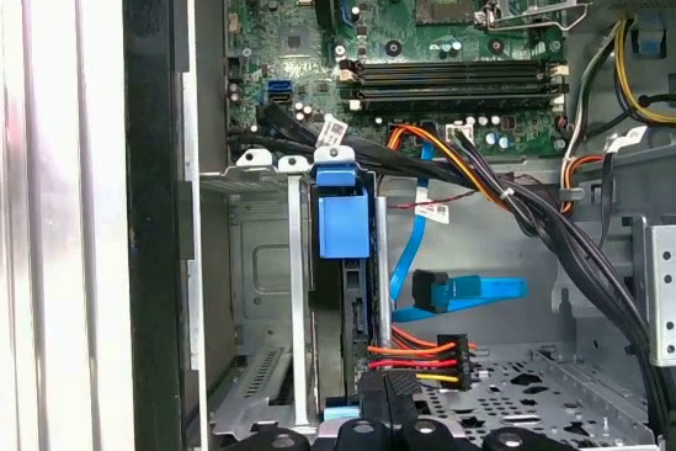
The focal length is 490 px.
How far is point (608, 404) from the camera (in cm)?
25.6
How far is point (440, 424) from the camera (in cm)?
11.6
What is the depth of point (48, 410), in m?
0.366
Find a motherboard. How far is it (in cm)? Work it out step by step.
Position in the image: (374, 17)
Endpoints: (227, 32), (564, 32)
Apparent size = 564 − 227 = 337 px
Actual size ≈ 24.6 cm
Distance = focal length × actual size / apparent size = 490 × 24.6 / 337 = 35.8 cm
